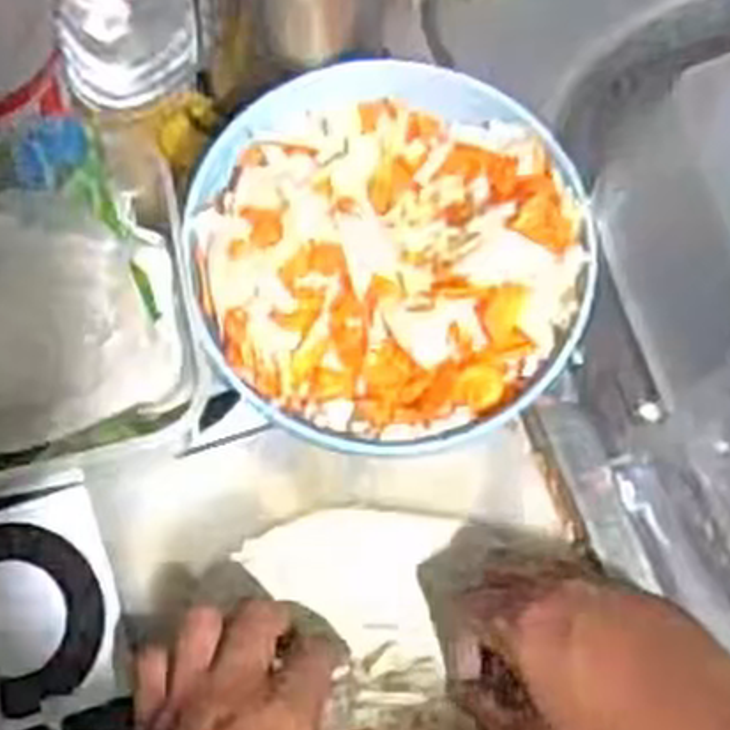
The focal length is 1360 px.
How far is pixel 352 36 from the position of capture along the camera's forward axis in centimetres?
62.3

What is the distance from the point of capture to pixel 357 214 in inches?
23.13

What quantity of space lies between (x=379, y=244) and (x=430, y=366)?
0.057m

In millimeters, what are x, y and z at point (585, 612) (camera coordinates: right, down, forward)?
(82, 94, 526)

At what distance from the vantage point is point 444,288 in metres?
0.580

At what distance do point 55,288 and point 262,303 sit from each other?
116 millimetres

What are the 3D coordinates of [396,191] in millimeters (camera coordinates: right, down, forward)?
(13, -77, 610)

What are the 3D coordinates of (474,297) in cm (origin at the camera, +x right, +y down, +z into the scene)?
(4.5, -2.8, 57.8)

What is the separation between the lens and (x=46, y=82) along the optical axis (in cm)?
57.9

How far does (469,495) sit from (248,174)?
0.176 meters

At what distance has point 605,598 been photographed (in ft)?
1.757

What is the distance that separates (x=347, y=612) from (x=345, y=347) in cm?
12.0

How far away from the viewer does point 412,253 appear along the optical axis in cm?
58.6

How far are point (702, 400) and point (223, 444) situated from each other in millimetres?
216

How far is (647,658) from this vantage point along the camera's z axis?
1.680 feet

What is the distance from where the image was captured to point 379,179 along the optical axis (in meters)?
0.610

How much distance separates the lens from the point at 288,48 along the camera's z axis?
2.043 feet

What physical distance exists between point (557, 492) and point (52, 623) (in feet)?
0.771
